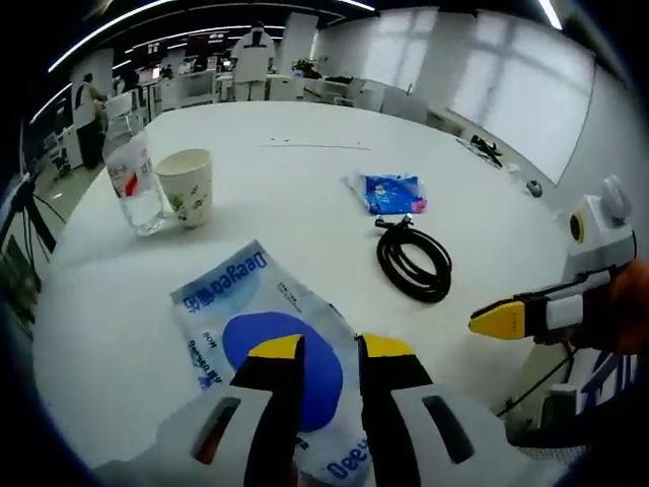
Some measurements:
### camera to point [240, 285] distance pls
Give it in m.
0.179 m.

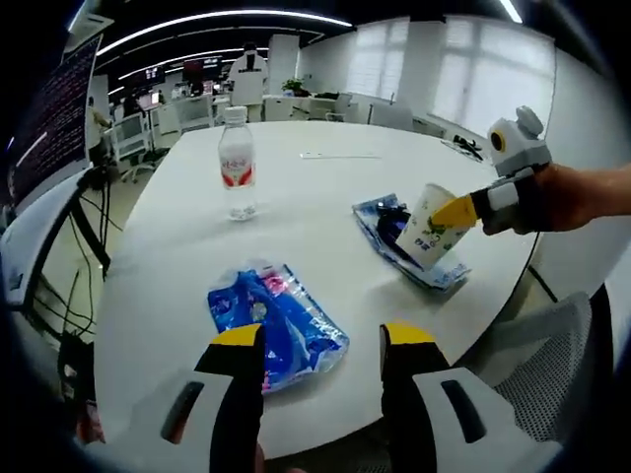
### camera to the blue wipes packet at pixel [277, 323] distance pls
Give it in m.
0.188 m.

